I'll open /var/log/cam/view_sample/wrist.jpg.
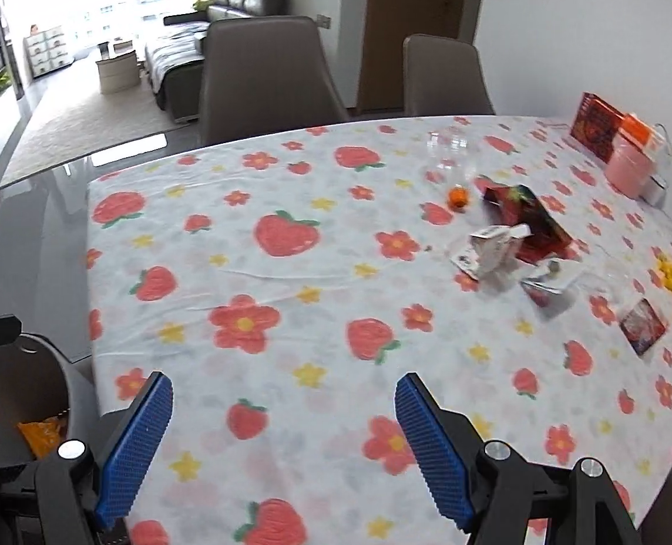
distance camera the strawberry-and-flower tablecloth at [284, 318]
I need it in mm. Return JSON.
{"estimate_mm": 347}

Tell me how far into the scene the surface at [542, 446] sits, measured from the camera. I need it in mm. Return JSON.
{"estimate_mm": 283}

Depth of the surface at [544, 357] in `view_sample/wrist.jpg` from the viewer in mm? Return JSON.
{"estimate_mm": 353}

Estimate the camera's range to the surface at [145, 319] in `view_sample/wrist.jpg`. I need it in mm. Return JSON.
{"estimate_mm": 323}

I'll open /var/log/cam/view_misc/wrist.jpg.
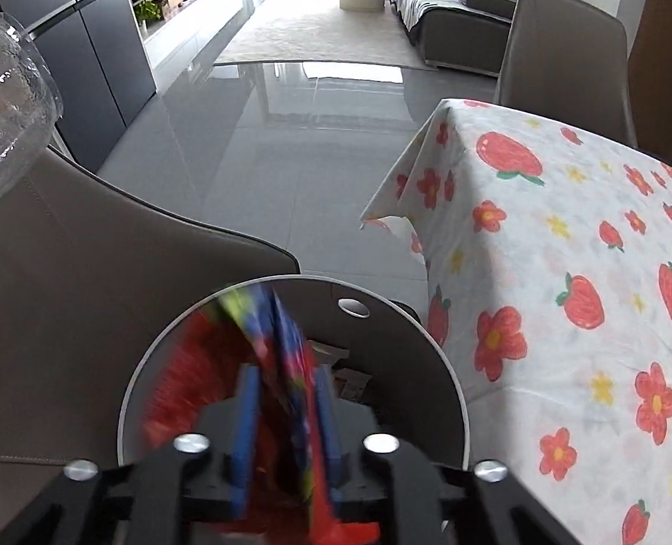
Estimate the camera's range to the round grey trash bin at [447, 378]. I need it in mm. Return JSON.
{"estimate_mm": 214}

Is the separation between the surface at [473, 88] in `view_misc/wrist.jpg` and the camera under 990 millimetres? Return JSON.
{"estimate": false}

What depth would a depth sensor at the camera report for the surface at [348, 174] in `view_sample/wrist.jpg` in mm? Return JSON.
{"estimate_mm": 534}

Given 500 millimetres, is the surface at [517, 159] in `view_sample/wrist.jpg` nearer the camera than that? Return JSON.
{"estimate": false}

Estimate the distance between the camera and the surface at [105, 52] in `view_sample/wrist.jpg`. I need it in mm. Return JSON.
{"estimate_mm": 2568}

